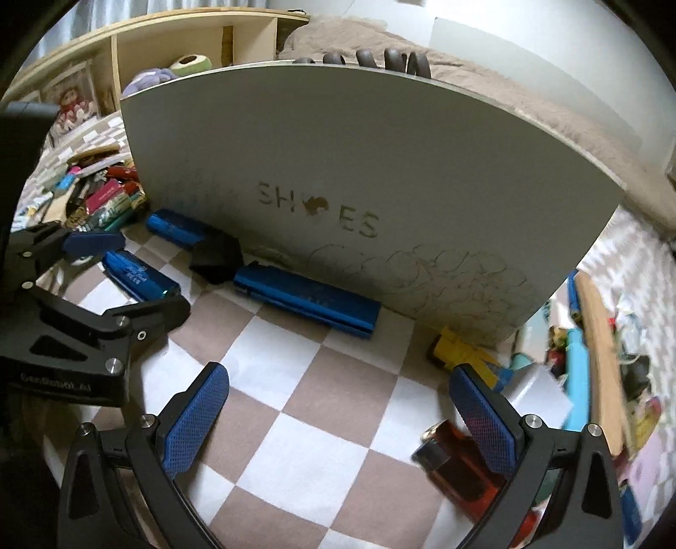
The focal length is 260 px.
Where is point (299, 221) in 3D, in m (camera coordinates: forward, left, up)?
(0.126, 0.020, 0.034)

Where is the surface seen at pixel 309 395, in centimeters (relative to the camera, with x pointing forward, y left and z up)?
(10.5, 1.3, -4.5)

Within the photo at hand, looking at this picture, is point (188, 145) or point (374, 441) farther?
point (188, 145)

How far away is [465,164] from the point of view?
0.074 meters

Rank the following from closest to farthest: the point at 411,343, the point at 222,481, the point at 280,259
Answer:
the point at 222,481 < the point at 411,343 < the point at 280,259

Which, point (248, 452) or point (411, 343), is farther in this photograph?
point (411, 343)

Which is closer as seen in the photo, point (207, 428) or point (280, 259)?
point (207, 428)

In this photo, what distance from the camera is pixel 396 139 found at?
0.078 metres

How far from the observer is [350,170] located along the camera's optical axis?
9.5 cm

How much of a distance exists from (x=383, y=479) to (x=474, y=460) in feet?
0.125

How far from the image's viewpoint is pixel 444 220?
0.308ft

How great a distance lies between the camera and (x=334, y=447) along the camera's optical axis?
0.299ft

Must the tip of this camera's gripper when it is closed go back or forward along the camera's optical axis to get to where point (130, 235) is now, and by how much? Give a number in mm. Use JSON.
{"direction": "forward", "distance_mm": 30}

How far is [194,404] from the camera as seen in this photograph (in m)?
0.074

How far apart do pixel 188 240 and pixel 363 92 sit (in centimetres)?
14.3

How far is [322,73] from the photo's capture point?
0.068 meters

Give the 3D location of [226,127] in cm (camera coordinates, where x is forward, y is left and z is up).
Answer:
(9.9, 5.5, 7.8)

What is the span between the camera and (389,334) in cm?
13.3

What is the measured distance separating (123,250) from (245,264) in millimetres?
101

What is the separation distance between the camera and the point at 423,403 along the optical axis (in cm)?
10.8

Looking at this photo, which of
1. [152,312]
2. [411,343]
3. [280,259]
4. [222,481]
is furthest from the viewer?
[280,259]

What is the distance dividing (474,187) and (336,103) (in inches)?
2.27

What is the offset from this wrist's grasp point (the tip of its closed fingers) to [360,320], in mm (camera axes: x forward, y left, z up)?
(-3, -8, 22)

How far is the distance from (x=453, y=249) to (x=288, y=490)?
118mm

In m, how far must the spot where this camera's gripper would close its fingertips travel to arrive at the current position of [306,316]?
0.030

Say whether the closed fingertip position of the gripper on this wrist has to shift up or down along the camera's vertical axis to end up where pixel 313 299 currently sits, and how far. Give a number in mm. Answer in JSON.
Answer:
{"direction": "up", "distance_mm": 32}

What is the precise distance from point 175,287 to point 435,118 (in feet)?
0.484
